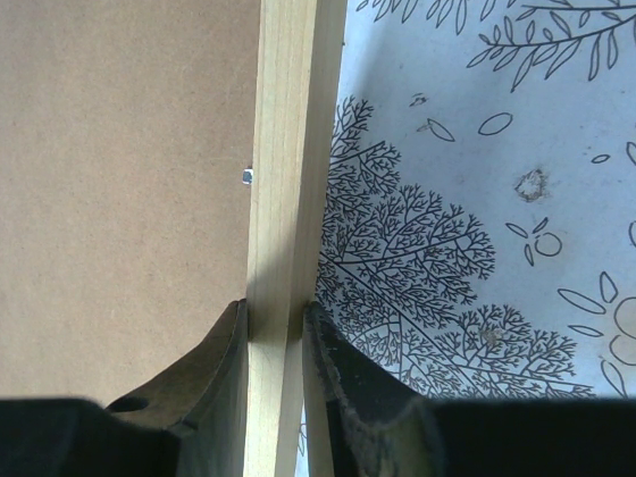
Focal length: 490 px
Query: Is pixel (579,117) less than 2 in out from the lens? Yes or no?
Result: No.
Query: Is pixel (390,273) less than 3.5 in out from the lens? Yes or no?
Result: No.
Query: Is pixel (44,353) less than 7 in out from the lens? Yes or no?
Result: No.
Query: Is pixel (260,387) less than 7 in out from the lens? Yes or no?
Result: Yes.
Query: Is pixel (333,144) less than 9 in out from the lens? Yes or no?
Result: Yes.
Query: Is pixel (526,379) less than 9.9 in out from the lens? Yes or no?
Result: Yes.
